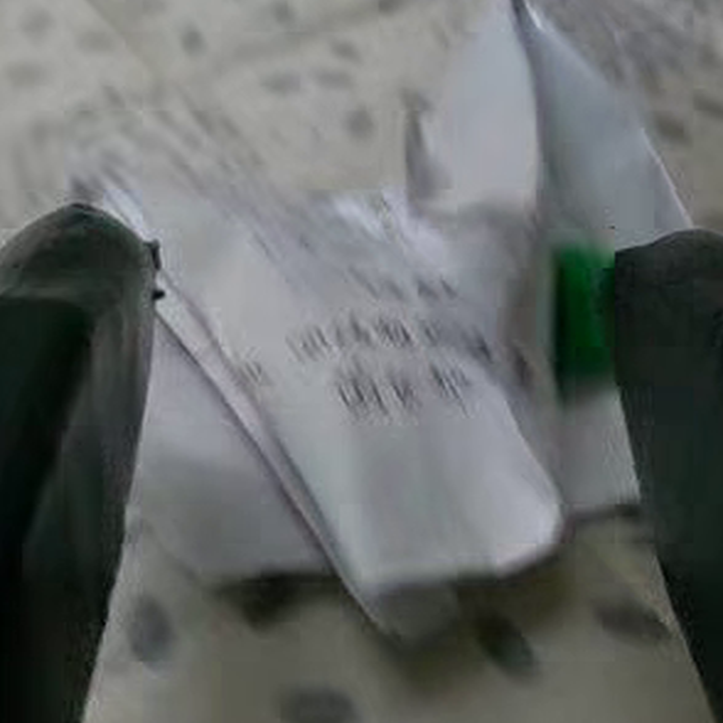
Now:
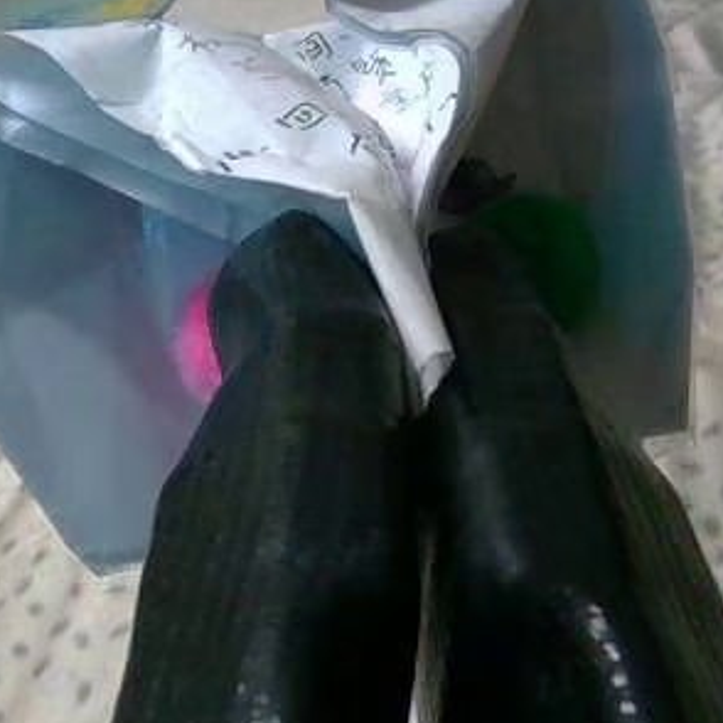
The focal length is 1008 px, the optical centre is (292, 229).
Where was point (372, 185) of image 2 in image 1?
moved
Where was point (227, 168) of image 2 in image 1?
moved
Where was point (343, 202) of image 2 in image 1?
moved
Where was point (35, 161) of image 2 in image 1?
moved
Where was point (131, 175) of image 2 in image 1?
moved
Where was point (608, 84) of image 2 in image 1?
moved
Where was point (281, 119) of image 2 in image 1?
moved
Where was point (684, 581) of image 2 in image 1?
on the gripper
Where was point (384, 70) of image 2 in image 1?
moved
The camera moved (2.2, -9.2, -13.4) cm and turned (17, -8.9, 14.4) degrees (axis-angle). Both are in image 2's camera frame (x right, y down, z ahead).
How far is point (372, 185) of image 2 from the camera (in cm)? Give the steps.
Match in image 1: it moved, so can't triangulate
Depth ≈ 9.0 cm
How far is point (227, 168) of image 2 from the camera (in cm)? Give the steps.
Match in image 1: it moved, so can't triangulate
Depth ≈ 10.0 cm
